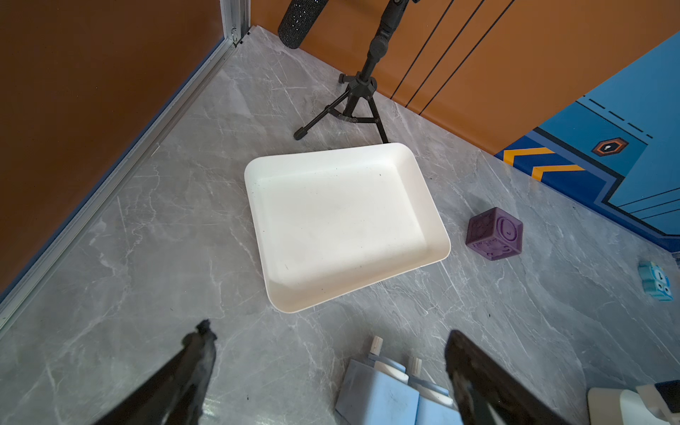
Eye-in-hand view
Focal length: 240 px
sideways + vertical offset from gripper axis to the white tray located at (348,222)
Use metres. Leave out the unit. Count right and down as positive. [0.023, 0.093]
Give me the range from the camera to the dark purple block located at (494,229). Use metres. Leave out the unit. 0.377
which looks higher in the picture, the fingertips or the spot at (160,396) the fingertips
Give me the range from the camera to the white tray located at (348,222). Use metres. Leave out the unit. 0.364
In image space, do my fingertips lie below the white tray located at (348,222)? yes
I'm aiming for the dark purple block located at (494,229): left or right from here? right
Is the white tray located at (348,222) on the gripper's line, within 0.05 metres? no
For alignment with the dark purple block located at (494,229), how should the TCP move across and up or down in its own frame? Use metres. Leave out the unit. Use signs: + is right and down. [0.255, 0.108]
